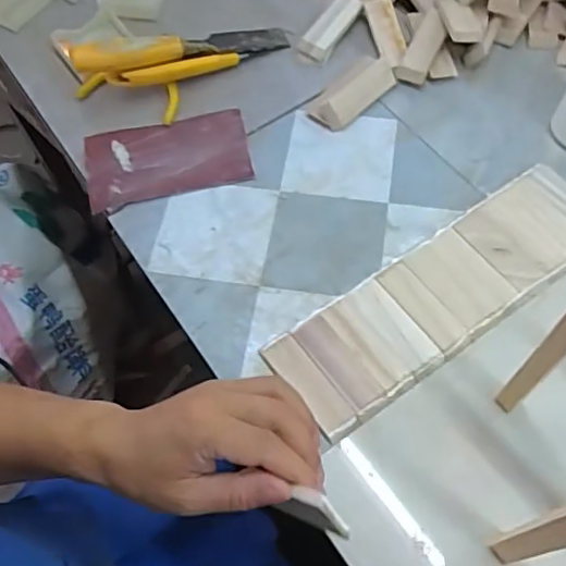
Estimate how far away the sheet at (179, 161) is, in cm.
60.5
